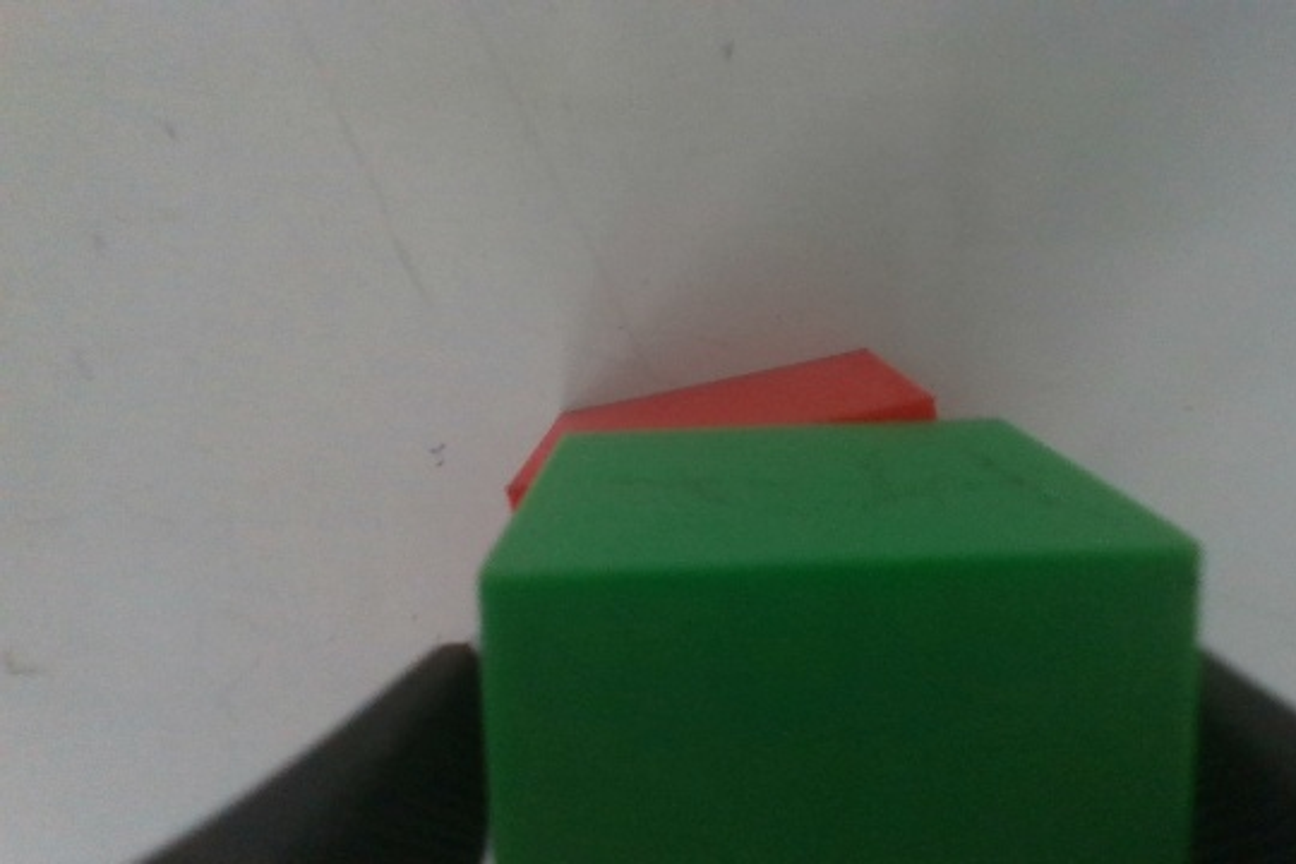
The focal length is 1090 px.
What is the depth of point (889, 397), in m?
0.159
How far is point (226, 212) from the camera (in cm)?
16.2
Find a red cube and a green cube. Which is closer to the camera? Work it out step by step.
Red cube: at (718, 402), depth: about 16.5 cm
Green cube: at (838, 649), depth: about 9.2 cm
Depths: 9.2 < 16.5
Answer: green cube
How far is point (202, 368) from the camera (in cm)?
16.6
